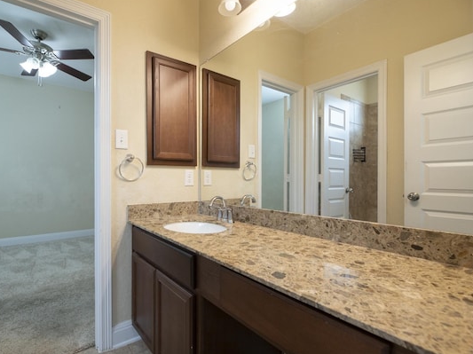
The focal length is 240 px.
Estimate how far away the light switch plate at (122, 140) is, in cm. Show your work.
Edge pixels: (121, 129), (121, 149)
Real size ≈ 12.9 cm
Apparent size = 149 − 129 = 20 px
Depth = focal length × real size / apparent size = 240 × 12.9 / 20 = 154.8 cm
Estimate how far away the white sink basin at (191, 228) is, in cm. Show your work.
Edge pixels: (163, 227), (227, 228)
Real size ≈ 40.0 cm
Apparent size = √((227 − 163)² + (228 − 227)²) = 64 px
Depth = focal length × real size / apparent size = 240 × 40.0 / 64 = 150.0 cm
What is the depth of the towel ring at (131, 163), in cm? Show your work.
Edge pixels: (138, 157), (123, 181)
Real size ≈ 18.1 cm
Apparent size = √((138 − 123)² + (181 − 157)²) = 28 px
Depth = focal length × real size / apparent size = 240 × 18.1 / 28 = 155.1 cm
